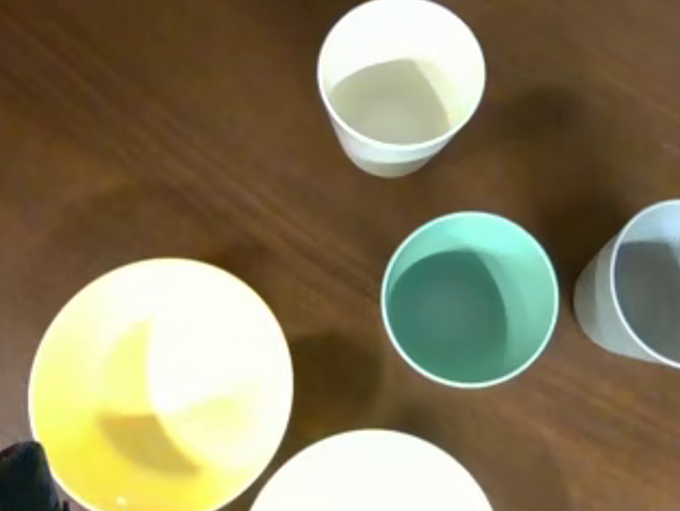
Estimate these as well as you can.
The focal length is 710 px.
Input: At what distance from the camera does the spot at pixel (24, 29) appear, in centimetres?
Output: I'd say 42.1 centimetres.
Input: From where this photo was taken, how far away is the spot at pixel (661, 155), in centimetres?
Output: Looks like 40.3 centimetres.
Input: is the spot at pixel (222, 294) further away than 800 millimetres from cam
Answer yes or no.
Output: No.
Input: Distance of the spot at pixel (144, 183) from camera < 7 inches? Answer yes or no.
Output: No.
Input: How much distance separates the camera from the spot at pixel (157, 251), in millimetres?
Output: About 396 millimetres from the camera.
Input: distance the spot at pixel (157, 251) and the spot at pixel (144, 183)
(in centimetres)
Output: approx 3.9 centimetres
